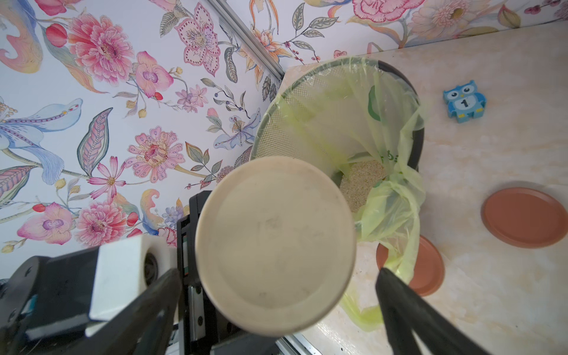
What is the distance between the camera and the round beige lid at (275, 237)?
10.1 centimeters.

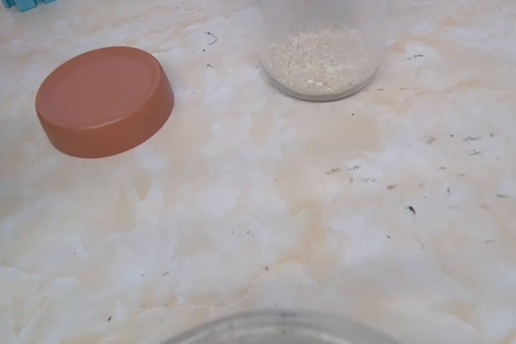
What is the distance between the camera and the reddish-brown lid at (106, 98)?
26.0 centimeters.

